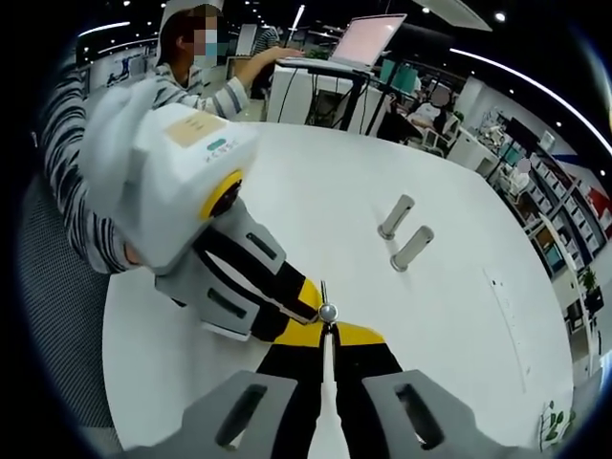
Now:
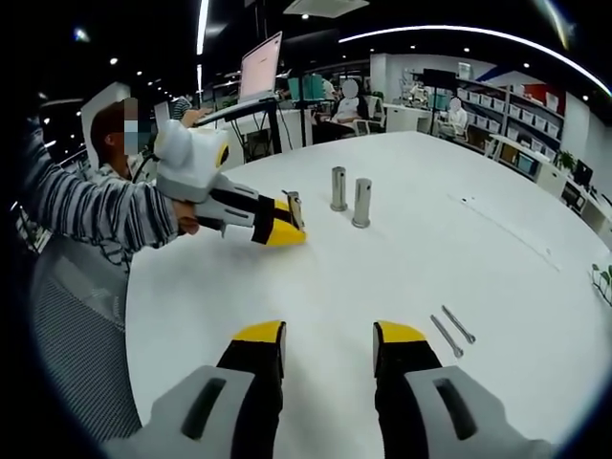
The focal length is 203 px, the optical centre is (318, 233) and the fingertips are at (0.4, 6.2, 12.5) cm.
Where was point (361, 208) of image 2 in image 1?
[408, 253]
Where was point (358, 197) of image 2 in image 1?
[411, 240]
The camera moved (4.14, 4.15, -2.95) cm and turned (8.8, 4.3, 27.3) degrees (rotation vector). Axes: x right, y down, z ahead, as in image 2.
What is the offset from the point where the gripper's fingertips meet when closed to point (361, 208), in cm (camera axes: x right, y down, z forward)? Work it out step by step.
Same point in image 1: (408, 253)
Lens distortion: too large to triangulate
Depth by eye ≈ 25.4 cm
Right of the camera = (x − centre x) × depth ÷ focal length = (361 − 318) × 25.4 ÷ 203 = 5.4 cm
Down from the camera = (y − centre y) × depth ÷ focal length = (208 − 233) × 25.4 ÷ 203 = -3.1 cm
Offset = (right, down, depth) − fingertips = (5.4, -3.1, 25.4) − (0.4, 6.2, 12.5) = (5.0, -9.3, 12.9) cm
Would closing now pinch that exact spot? no
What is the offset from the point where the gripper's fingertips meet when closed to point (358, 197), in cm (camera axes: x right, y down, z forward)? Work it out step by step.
Same point in image 1: (411, 240)
Lens distortion: too large to triangulate
Depth by eye ≈ 24.7 cm
Right of the camera ≈ 5.0 cm
Down from the camera ≈ -4.5 cm
Offset = (right, down, depth) − fingertips = (5.0, -4.5, 24.7) − (0.4, 6.2, 12.5) = (4.6, -10.7, 12.2) cm
Would closing now pinch that exact spot? no
